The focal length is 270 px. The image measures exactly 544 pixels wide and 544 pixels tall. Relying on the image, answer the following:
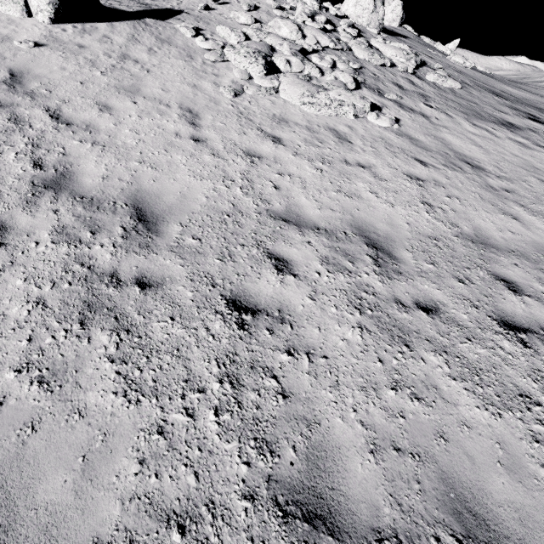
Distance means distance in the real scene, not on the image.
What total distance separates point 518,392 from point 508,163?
8394 mm

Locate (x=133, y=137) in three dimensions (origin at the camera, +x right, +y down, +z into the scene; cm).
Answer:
(-305, -296, 598)

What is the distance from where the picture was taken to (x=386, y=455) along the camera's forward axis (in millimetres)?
2785

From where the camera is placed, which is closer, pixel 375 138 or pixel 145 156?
pixel 145 156

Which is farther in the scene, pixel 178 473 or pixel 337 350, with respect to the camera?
pixel 337 350

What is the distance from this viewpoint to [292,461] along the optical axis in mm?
2637

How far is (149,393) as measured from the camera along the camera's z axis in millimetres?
2855

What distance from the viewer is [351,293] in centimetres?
417

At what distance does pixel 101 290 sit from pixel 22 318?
83 cm

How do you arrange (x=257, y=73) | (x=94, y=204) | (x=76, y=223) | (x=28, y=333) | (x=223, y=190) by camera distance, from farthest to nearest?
1. (x=257, y=73)
2. (x=223, y=190)
3. (x=94, y=204)
4. (x=76, y=223)
5. (x=28, y=333)

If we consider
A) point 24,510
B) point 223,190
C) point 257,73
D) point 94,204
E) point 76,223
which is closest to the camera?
point 24,510

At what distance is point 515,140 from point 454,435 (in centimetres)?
1273

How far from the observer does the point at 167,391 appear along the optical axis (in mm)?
2898

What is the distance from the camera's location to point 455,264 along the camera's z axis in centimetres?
500

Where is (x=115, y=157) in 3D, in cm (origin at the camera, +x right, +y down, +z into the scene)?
(-314, -229, 545)

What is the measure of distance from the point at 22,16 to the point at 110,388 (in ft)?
42.2

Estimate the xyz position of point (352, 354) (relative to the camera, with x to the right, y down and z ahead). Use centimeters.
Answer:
(103, 106, 350)

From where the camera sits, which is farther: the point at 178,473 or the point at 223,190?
the point at 223,190

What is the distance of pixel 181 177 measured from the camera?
544 centimetres

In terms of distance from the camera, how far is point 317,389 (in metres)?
3.14

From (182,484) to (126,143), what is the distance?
6.18m

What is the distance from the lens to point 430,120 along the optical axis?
1027 centimetres

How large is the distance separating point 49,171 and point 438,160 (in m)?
9.41
